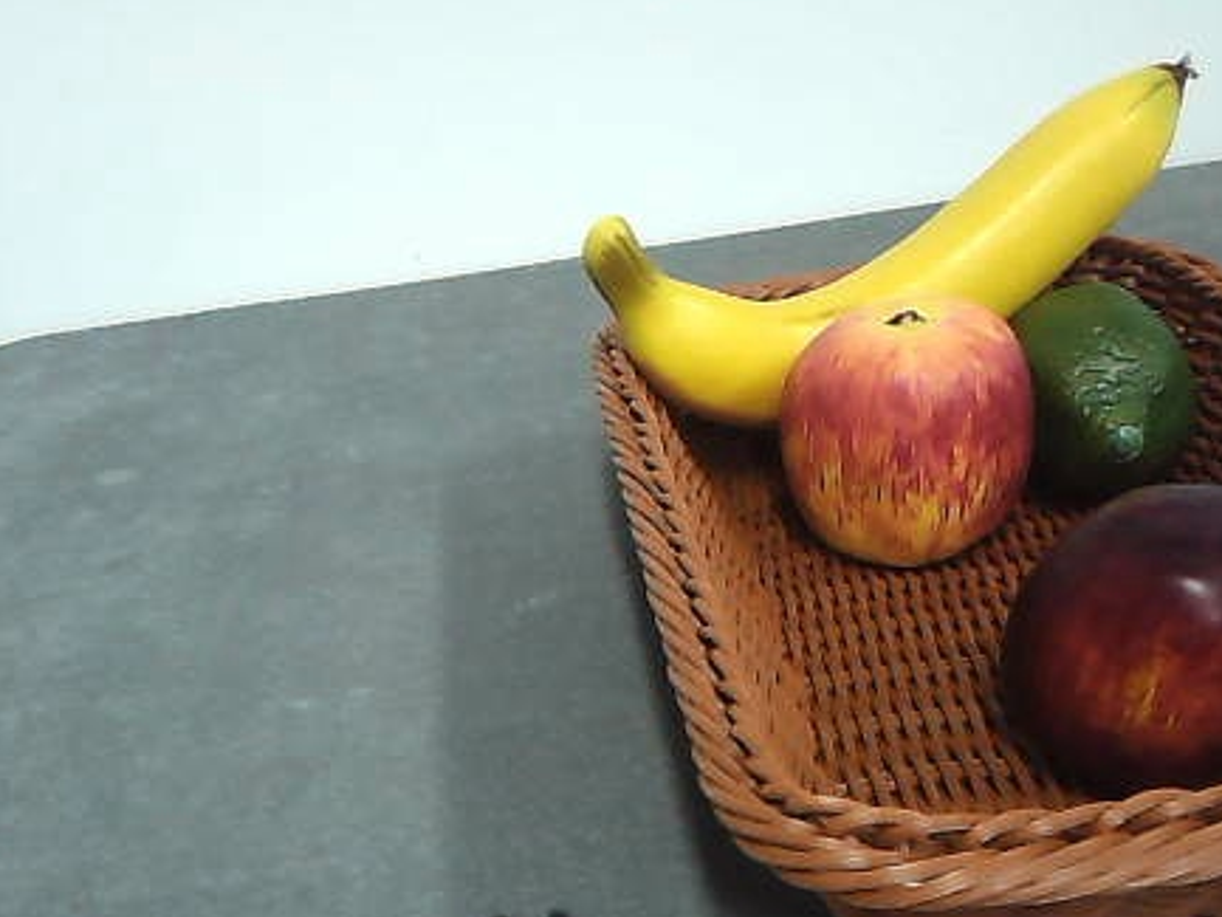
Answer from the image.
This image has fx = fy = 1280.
Which side edge of the image does the apple at pixel <910, 396> manage to be nearer to than the banana at pixel <715, 348>, right or left?

Right

If I put my fingers on the right side of the apple at pixel <910, 396>, from the camera's view, are they between the apple at pixel <910, 396> and the banana at pixel <715, 348>?

No

